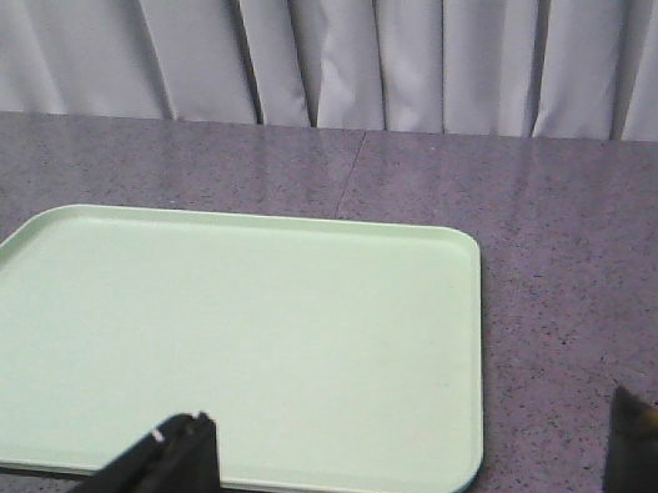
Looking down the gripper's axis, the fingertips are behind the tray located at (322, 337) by 27.8 cm.
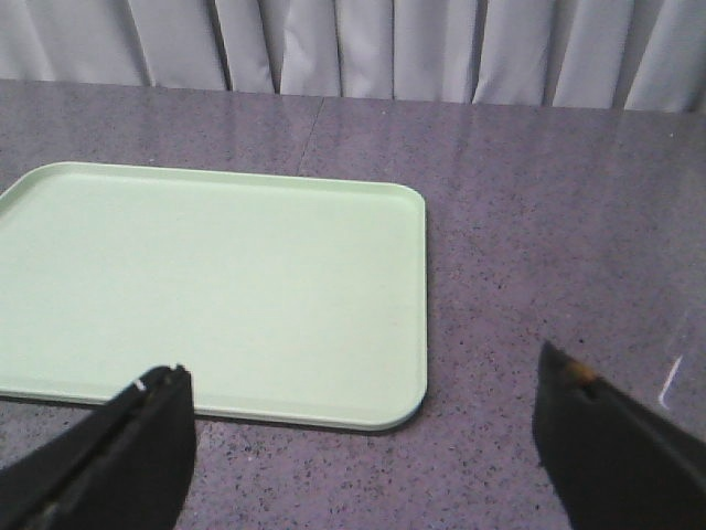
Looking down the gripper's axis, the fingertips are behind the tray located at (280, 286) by 27.5 cm.
